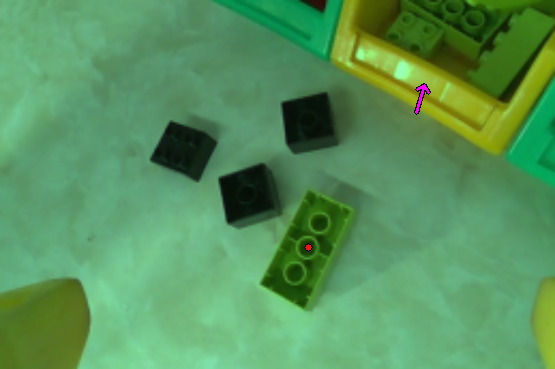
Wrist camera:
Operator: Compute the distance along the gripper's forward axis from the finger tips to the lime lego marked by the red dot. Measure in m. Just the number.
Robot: 0.145
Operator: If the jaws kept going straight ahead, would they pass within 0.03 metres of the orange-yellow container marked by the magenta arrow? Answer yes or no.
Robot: No.
